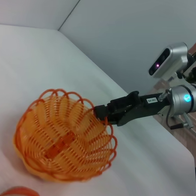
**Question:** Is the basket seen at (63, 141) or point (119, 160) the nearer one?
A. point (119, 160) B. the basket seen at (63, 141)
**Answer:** B. the basket seen at (63, 141)

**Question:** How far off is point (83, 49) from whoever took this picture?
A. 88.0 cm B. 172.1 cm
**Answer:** A. 88.0 cm

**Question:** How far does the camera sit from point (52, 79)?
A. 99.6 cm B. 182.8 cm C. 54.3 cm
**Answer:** C. 54.3 cm

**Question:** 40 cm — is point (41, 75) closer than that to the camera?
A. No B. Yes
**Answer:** A. No

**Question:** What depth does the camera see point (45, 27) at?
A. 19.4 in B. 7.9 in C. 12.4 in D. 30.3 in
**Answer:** D. 30.3 in

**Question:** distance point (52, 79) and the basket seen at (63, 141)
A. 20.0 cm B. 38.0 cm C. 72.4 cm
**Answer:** A. 20.0 cm

